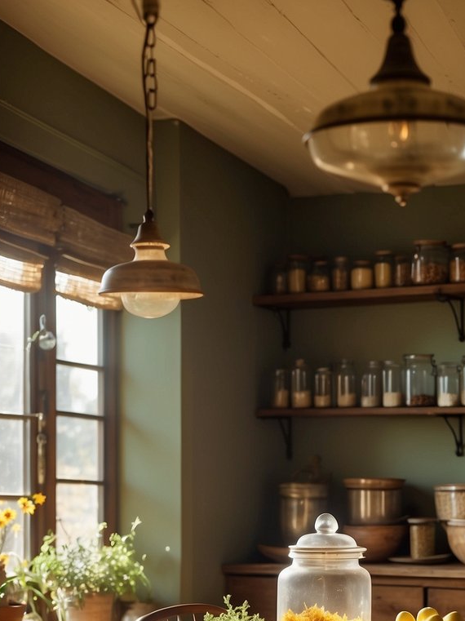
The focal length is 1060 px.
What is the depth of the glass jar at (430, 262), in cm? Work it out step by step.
Opposite edges: (430, 240), (430, 285)
Actual size ≈ 19.5 cm
Apparent size = 285 − 240 = 45 px
Depth = focal length × actual size ÷ apparent size = 1060 × 19.5 ÷ 45 = 459.3 cm
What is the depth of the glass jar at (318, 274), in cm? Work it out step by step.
Opposite edges: (319, 259), (319, 292)
Actual size ≈ 14.6 cm
Apparent size = 292 − 259 = 33 px
Depth = focal length × actual size ÷ apparent size = 1060 × 14.6 ÷ 33 = 469.0 cm
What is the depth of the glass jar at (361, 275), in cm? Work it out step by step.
Opposite edges: (361, 260), (361, 290)
Actual size ≈ 13.3 cm
Apparent size = 290 − 260 = 30 px
Depth = focal length × actual size ÷ apparent size = 1060 × 13.3 ÷ 30 = 469.9 cm
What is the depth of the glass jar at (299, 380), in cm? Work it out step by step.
Opposite edges: (299, 359), (301, 408)
Actual size ≈ 22.1 cm
Apparent size = √((301 − 299)² + (408 − 359)²) = 49 px
Depth = focal length × actual size ÷ apparent size = 1060 × 22.1 ÷ 49 = 478.1 cm
